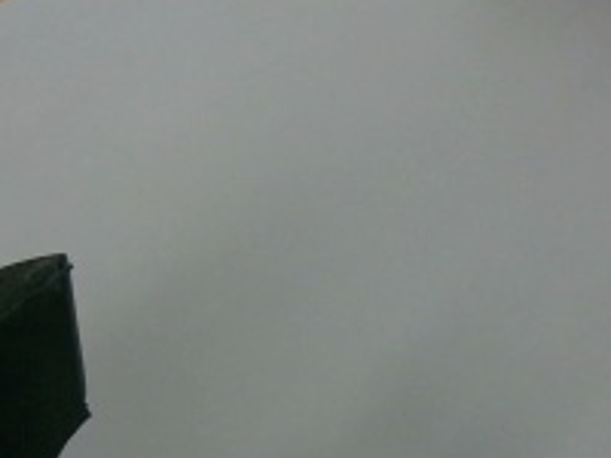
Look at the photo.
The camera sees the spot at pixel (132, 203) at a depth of 10.0 inches.
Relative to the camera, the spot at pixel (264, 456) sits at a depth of 7.5 inches.
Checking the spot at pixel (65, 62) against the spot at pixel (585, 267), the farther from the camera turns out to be the spot at pixel (65, 62).
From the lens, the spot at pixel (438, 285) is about 8.7 inches away.
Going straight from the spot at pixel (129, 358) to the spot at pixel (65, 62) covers 6.4 inches.
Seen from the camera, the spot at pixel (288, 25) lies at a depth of 12.5 inches.
